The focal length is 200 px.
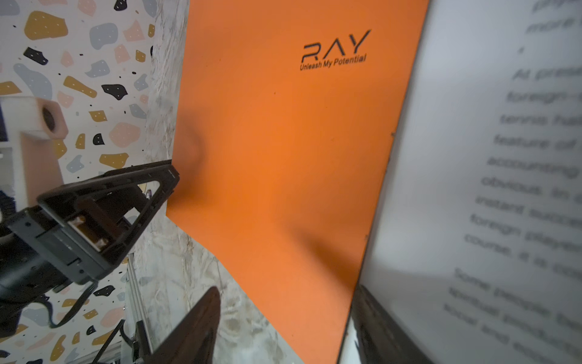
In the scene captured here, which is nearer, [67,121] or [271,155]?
[271,155]

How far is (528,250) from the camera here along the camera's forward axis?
0.198 feet

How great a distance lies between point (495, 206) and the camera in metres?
0.065

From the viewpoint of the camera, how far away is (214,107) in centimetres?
18.6

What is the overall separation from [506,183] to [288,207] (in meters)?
0.092

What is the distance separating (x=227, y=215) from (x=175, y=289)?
19.4 cm

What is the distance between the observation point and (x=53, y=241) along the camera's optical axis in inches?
5.44

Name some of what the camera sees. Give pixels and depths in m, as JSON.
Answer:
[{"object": "text sheet", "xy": [504, 158], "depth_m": 0.064}]

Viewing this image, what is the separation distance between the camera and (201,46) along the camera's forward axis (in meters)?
0.210

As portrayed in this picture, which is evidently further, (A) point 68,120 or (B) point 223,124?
(A) point 68,120

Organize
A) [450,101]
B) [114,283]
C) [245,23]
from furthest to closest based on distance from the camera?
[114,283]
[245,23]
[450,101]

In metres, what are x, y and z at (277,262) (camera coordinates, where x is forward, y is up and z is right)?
(0.131, -0.050, -0.006)

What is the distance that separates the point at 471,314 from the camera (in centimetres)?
6.8

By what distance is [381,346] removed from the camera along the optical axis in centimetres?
6.8

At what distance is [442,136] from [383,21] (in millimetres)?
55

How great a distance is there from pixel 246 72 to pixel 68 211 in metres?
0.154

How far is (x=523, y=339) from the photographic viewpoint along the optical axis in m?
0.060

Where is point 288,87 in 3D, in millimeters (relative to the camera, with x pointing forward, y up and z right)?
(126, 54, 1)
